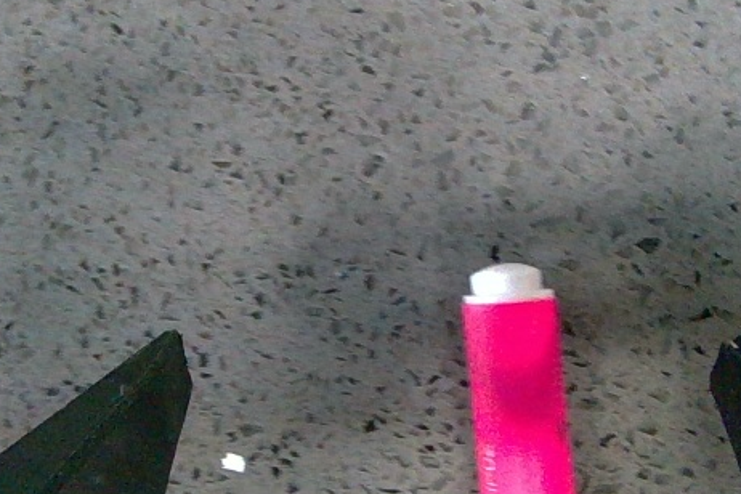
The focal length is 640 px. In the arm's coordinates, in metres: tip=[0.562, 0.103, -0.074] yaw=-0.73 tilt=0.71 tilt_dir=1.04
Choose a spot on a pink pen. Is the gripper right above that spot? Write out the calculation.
Pink pen: pixel (512, 337)
Spot straight below the gripper: (443, 347)
Gap right in the picture ≈ 0.011 m
Gap up in the picture ≈ 0.002 m
Picture right, in the arm's axes = (cos(yaw), sin(yaw)) = (cos(-0.73), sin(-0.73)) = (0.745, -0.667)
Picture up, in the arm's axes = (-sin(yaw), cos(yaw)) = (0.667, 0.745)
Move = gap right × picture right + gap up × picture up = 0.011 × (0.745, -0.667) + 0.002 × (0.667, 0.745) = (0.010, -0.006) m
Goal = tip + move = (0.562, 0.103) + (0.010, -0.006) = (0.572, 0.097) m
Length of the move = √(0.010² + (-0.006)²) = 0.012 m
Lined up (within 0.02 m)? 0.012 < 0.02, so yes
